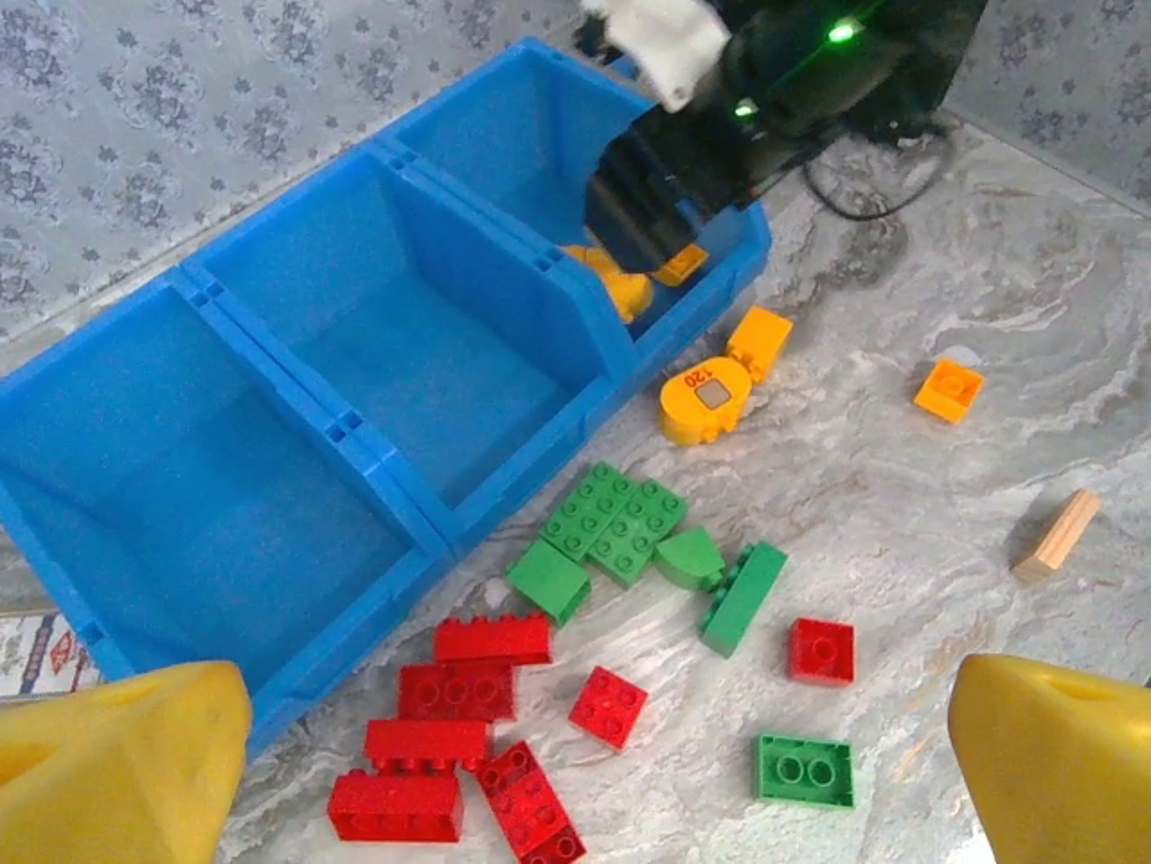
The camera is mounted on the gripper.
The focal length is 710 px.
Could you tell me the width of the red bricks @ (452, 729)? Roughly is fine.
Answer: 2 cm
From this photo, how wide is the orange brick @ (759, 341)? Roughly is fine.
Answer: 3 cm
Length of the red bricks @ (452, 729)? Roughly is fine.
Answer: 7 cm
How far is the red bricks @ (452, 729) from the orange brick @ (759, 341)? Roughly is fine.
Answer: 31 cm
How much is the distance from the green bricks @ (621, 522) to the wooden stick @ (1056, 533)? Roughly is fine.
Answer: 26 cm
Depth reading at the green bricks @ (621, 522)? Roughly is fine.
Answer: 43 cm
